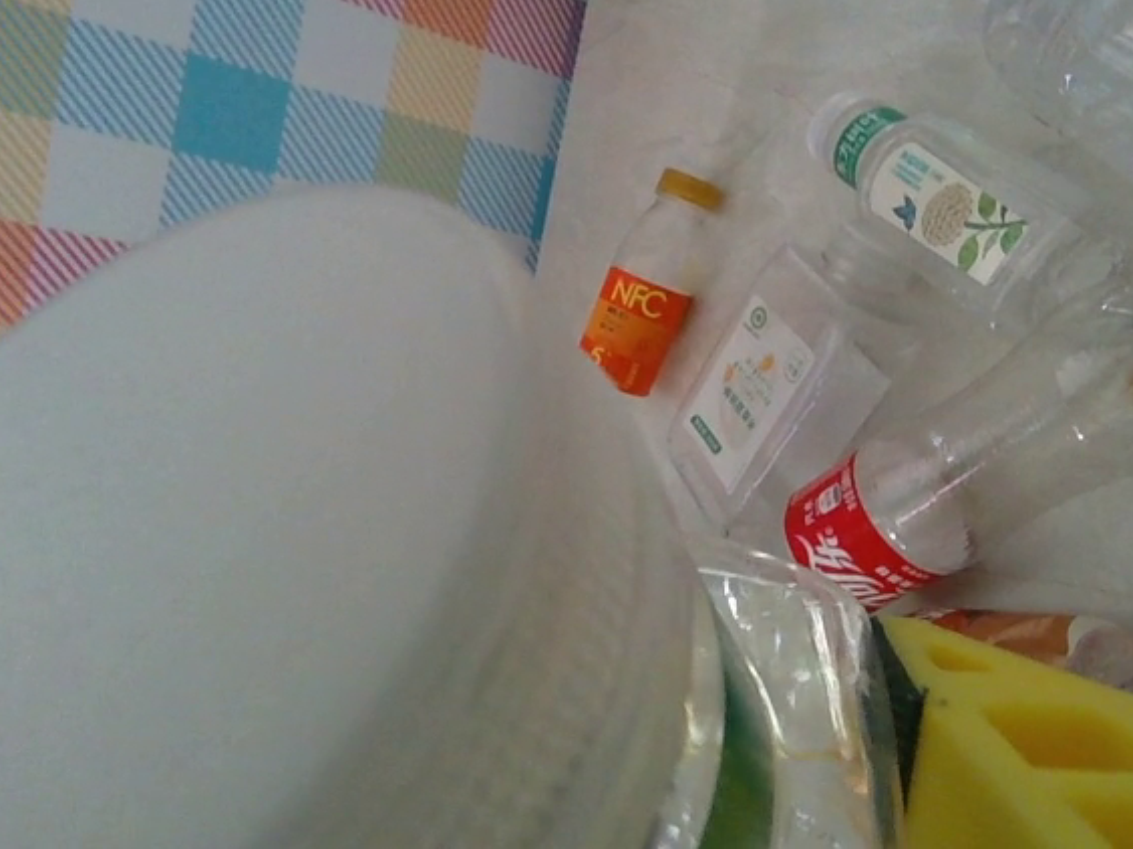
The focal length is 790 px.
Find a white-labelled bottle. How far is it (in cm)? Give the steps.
Position in the image: (989, 220)
Opposite edges: (916, 270), (997, 150)
Apparent size = √((997 − 916)² + (270 − 150)²) = 145 px
Actual size ≈ 5.3 cm
Distance from the camera = focal length × actual size / apparent size = 790 × 5.3 / 145 = 28.9 cm
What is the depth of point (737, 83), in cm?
53.7
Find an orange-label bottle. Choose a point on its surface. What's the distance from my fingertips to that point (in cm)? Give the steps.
Where the fingertips would meet: pixel (604, 667), depth ≈ 9.3 cm
Orange-label bottle: pixel (634, 320), depth ≈ 51.9 cm
Forward = object depth − fingertip depth = 51.9 − 9.3 = 42.6 cm
Right of the fingertips ≈ 2.6 cm
Down from the fingertips ≈ -6.7 cm
Total distance = √(forward² + right² + down²) = √(42.6² + 2.6² + (-6.7)²) = 43.2 cm
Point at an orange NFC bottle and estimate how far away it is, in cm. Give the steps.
Position in the image: (657, 270)
Opposite edges: (614, 263), (691, 298)
Apparent size = √((691 − 614)² + (298 − 263)²) = 85 px
Actual size ≈ 5.6 cm
Distance from the camera = focal length × actual size / apparent size = 790 × 5.6 / 85 = 52.0 cm
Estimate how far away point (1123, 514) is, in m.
0.286
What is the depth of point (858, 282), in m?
0.362
